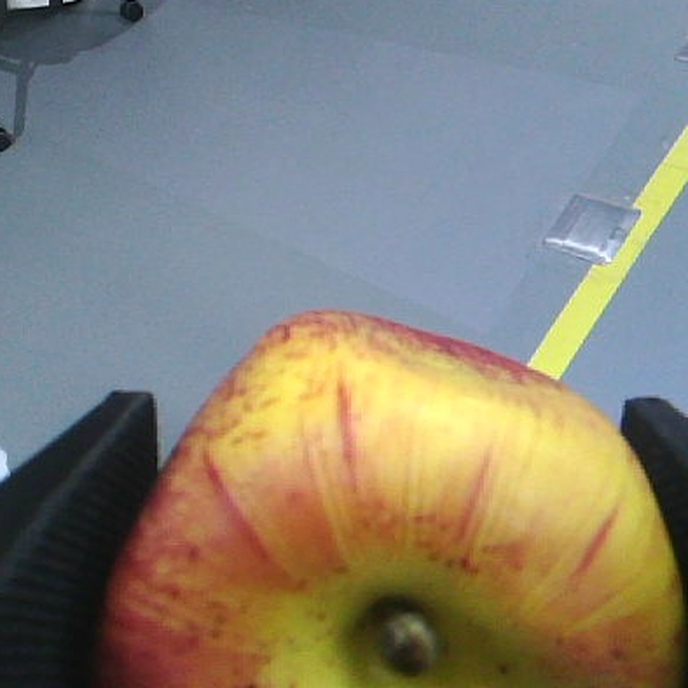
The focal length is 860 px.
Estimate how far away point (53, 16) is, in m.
2.638
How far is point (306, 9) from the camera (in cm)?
217.4
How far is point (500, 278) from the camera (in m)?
1.432
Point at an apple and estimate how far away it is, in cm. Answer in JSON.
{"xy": [388, 505], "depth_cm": 9.1}
